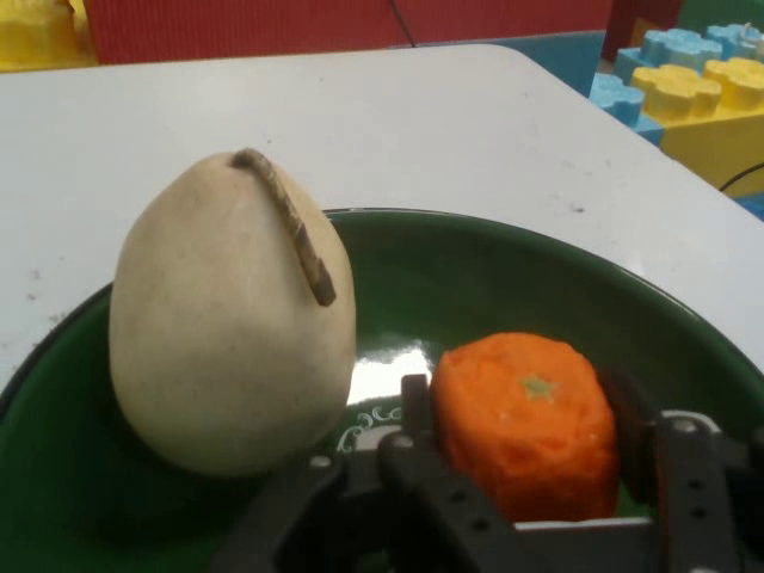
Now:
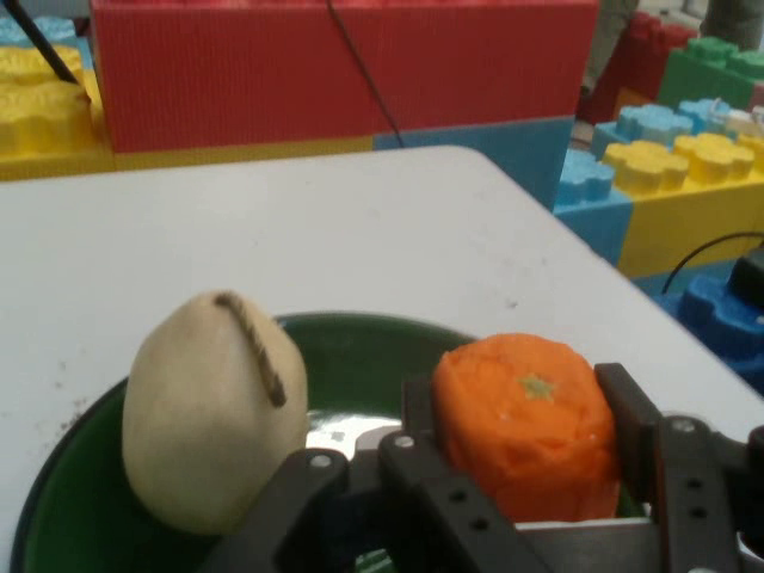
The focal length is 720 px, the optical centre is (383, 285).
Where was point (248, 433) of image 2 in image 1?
[283, 340]
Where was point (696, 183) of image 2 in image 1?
[728, 109]
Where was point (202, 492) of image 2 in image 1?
[220, 420]
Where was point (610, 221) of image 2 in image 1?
hidden
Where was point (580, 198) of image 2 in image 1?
hidden
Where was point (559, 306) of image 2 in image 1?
[633, 211]
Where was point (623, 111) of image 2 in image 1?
[648, 35]
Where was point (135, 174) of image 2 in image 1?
[122, 68]
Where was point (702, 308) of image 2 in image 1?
hidden
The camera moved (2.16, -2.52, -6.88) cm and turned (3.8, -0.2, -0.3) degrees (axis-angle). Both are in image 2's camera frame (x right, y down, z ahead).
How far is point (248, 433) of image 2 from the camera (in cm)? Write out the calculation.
Same point in image 1: (283, 340)
Lens distortion: small
Without the rotation = (283, 340) rotated by (-3.8, 0.2, 0.3) degrees = (284, 388)
Parallax in y = 388 − 433 = -45 px
Pixels from centre = 388 − 285 = 103 px
Depth = (focal length × move down − pixels from centre × move ahead) / parallax = (720 × (-2.52) − 103 × (-6.88)) / (-45) = (-1814.4 − (-708.64)) / (-45) = -1105.76 / (-45) = 24.6 cm
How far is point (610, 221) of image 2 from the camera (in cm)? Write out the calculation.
Same point in image 1: hidden, so can't triangulate
Depth ≈ 114.0 cm
